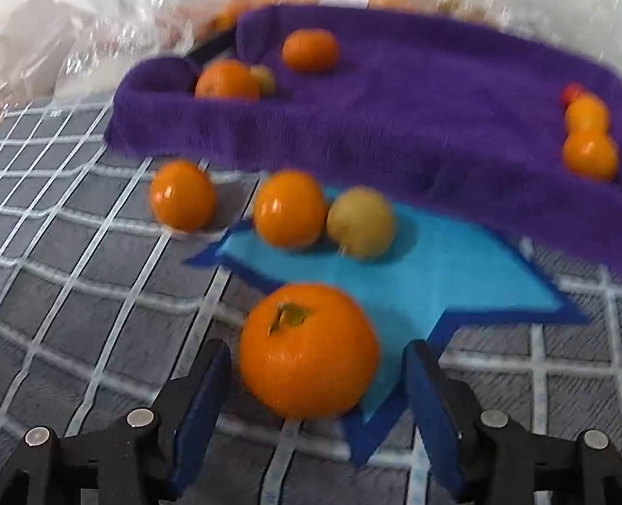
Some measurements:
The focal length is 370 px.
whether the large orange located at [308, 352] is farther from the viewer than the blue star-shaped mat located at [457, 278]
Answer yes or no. no
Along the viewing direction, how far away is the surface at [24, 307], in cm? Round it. 14 cm
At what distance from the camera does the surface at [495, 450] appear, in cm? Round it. 6 cm
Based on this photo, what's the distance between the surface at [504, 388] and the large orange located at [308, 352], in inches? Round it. 3 in
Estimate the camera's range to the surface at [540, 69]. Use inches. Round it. 9 in
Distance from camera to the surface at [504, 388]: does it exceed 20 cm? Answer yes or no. no
